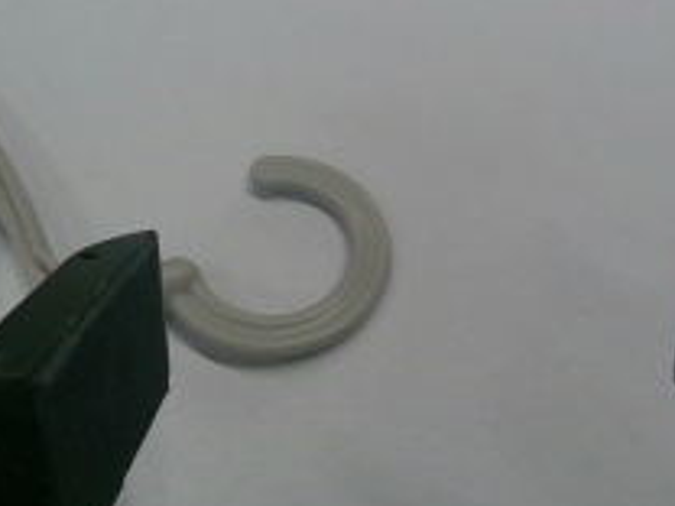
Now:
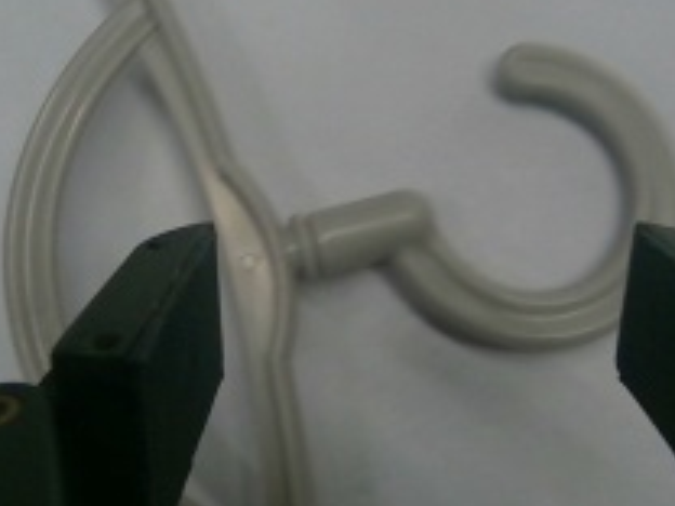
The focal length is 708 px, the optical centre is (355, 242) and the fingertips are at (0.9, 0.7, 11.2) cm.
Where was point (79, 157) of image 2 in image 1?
out of view
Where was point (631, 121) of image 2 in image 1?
[350, 199]
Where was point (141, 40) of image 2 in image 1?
out of view
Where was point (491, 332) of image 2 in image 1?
[247, 348]
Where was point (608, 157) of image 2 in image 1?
[338, 226]
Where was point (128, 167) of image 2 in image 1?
out of view
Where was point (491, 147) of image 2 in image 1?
[247, 227]
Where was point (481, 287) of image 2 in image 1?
[240, 317]
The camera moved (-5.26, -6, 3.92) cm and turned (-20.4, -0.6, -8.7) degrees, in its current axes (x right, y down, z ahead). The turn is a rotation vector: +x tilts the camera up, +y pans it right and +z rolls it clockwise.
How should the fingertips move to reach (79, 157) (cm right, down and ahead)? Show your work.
In image 1: out of view, so can't triangulate
Estimated depth ≈ 15.4 cm
Right of the camera = (x − centre x) × depth ÷ focal length = (79 − 355) × 15.4 ÷ 708 = -6.0 cm
Down from the camera = (y − centre y) × depth ÷ focal length = (157 − 242) × 15.4 ÷ 708 = -1.8 cm
From the fingertips = (right, down, depth) − fingertips = (-6.0, -1.8, 15.4) − (0.9, 0.7, 11.2) = (-6.9, -2.5, 4.2) cm
Between the fingers? no
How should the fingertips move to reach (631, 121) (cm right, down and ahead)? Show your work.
In image 1: (350, 199)
Lens distortion: small
Without the rotation = (350, 199) rotated by (20.4, 0.6, 8.7) degrees = (385, -70)
Shift in x = 385 − 631 = -246 px
Pixels from centre = 385 − 355 = 30 px
Depth = (focal length × move right − pixels from centre × move ahead) ÷ shift = (708 × (-5.26) − 30 × 3.92) ÷ (-246) = (-3724.08 − 117.6) ÷ (-246) = -3841.68 ÷ (-246) = 15.6 cm
Right of the camera = (x − centre x) × depth ÷ focal length = (631 − 355) × 15.6 ÷ 708 = 6.1 cm
Down from the camera = (y − centre y) × depth ÷ focal length = (121 − 242) × 15.6 ÷ 708 = -2.7 cm
From the fingertips = (right, down, depth) − fingertips = (6.1, -2.7, 15.6) − (0.9, 0.7, 11.2) = (5.2, -3.4, 4.4) cm
Between the fingers? no
